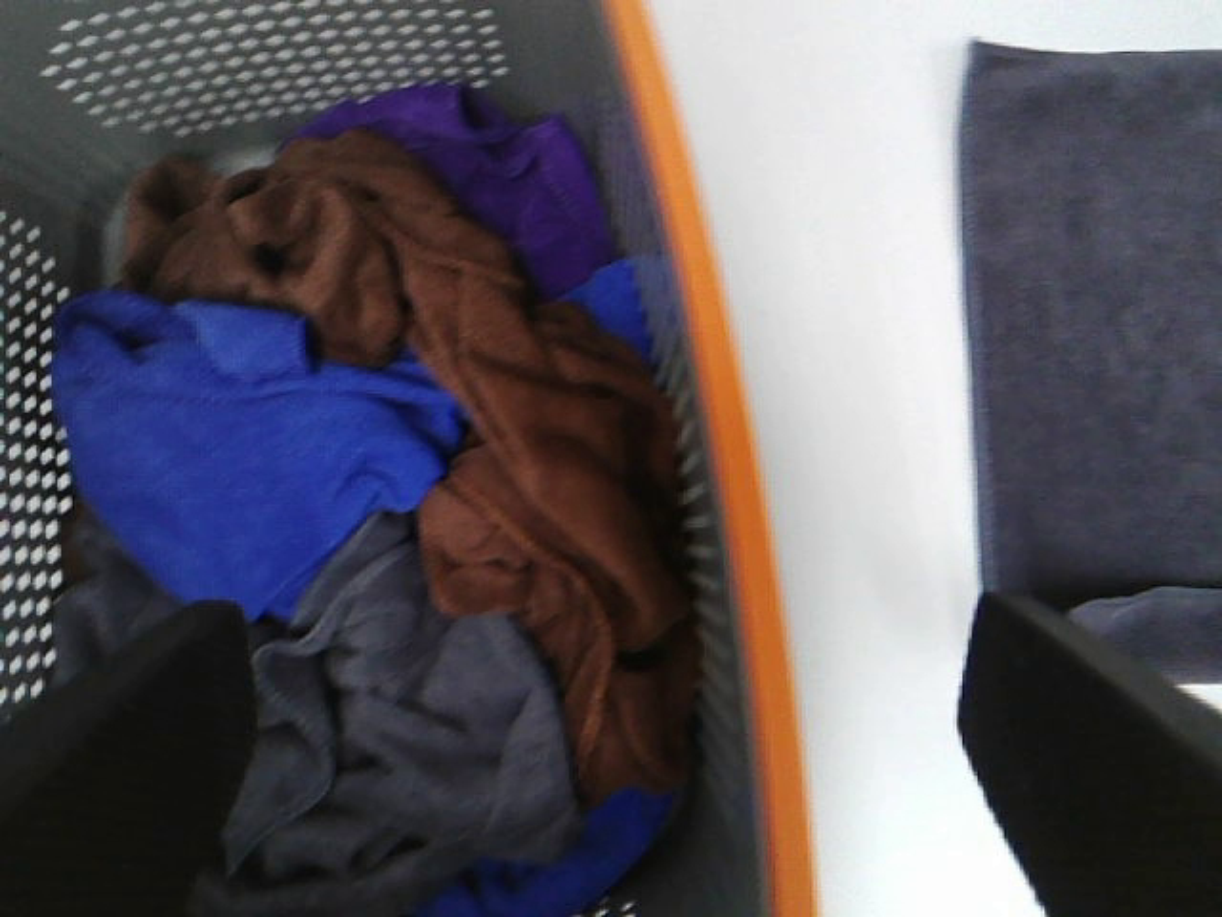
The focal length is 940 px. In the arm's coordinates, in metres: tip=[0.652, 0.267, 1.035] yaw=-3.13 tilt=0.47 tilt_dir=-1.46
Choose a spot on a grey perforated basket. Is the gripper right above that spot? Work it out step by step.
Grey perforated basket: pixel (121, 85)
Where the gripper would land: (623, 566)
Offset right in the picture ≈ -0.196 m
Offset up in the picture ≈ 0.180 m
Picture right, in the arm's axes = (cos(yaw), sin(yaw)) = (cos(-3.13), sin(-3.13)) = (-1.000, -0.012)
Picture up, in the arm's axes = (-sin(yaw), cos(yaw)) = (0.012, -1.000)
Move = offset right × picture right + offset up × picture up = -0.196 × (-1.000, -0.012) + 0.180 × (0.012, -1.000) = (0.198, -0.178) m
New position = tip + move = (0.652, 0.267) + (0.198, -0.178) = (0.850, 0.089) m
Distance to move = √(0.198² + (-0.178)²) = 0.266 m
Lined up (within 0.02 m)? 0.266 ≥ 0.02, so no
